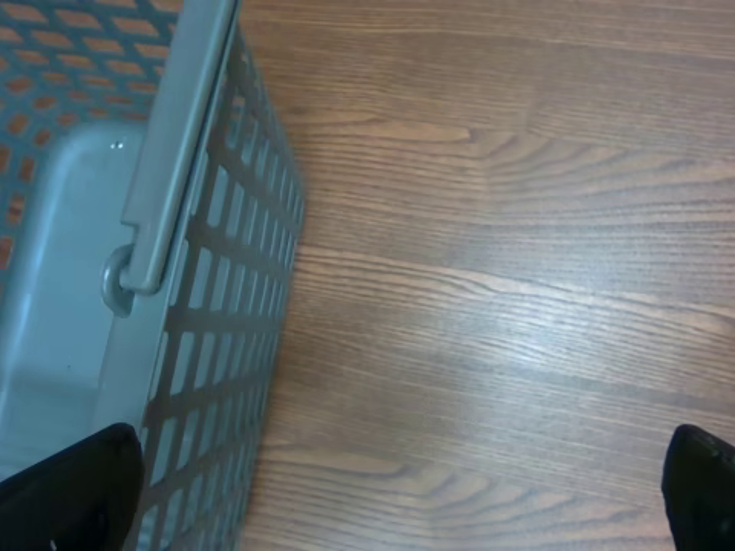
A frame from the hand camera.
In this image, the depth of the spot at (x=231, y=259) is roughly 25.2 centimeters.
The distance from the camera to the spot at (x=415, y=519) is 38.8 centimeters.
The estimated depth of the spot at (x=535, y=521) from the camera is 37.5 centimeters.
